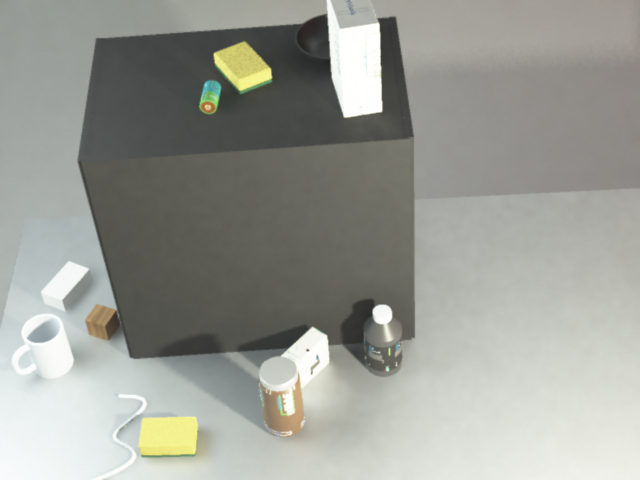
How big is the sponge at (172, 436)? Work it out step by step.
True size ≈ 9.1 cm
Endpoints: (140, 438), (196, 436)
Apparent size = √((196 − 140)² + (438 − 436)²) = 56 px
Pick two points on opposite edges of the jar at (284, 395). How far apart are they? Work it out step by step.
True size ≈ 6.5 cm
Endpoints: (261, 399), (301, 393)
Apparent size = √((301 − 261)² + (399 − 393)²) = 40 px
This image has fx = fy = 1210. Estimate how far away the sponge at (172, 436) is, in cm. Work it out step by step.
Distance from the camera = focal length × true size ÷ apparent size = 1210 × 9.1 ÷ 56 = 196.6 cm
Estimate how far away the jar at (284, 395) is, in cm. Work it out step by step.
Distance from the camera = focal length × true size ÷ apparent size = 1210 × 6.5 ÷ 40 = 196.6 cm
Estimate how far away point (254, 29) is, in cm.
200.6
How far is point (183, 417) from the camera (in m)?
1.983
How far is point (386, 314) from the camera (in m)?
1.982
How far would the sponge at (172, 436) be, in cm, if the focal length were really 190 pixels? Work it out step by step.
Distance from the camera = focal length × true size ÷ apparent size = 190 × 9.1 ÷ 56 = 30.9 cm
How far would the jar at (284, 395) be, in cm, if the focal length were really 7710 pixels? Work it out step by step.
Distance from the camera = focal length × true size ÷ apparent size = 7710 × 6.5 ÷ 40 = 1252.9 cm
